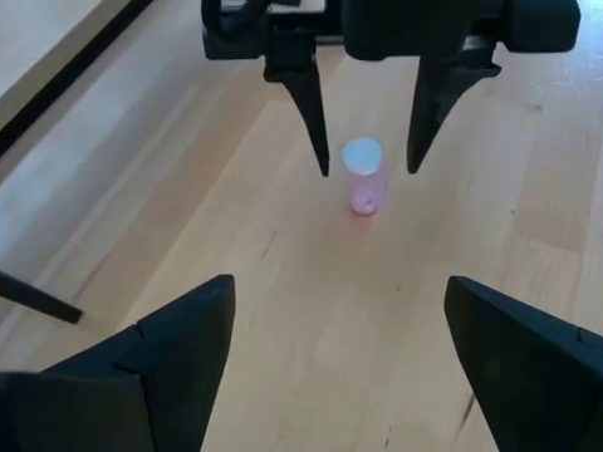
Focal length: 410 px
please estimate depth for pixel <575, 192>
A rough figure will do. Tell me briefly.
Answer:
The photo places pixel <575, 192> at a depth of 297 millimetres.
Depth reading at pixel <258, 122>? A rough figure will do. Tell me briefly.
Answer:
Measured from the camera, pixel <258, 122> is 385 millimetres away.
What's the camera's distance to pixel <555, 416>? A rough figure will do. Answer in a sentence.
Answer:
From where the picture was taken, pixel <555, 416> is about 66 millimetres away.
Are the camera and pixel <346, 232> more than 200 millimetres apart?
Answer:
yep
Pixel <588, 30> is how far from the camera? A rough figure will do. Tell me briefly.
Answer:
Along the camera's viewing axis, pixel <588, 30> is 381 millimetres out.
